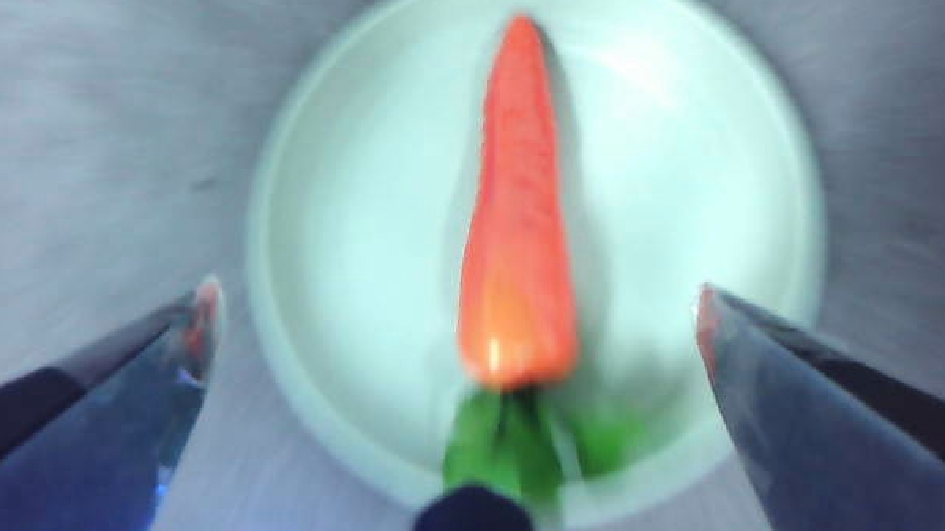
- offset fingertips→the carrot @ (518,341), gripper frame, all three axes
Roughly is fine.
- Right by 2 cm, down by 6 cm, forward by 8 cm
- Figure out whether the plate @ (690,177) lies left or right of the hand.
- Right
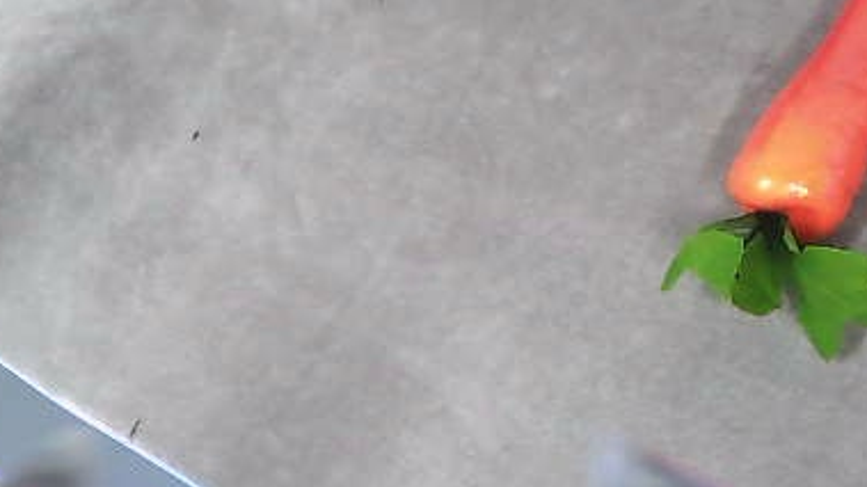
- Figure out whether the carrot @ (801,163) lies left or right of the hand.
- Right
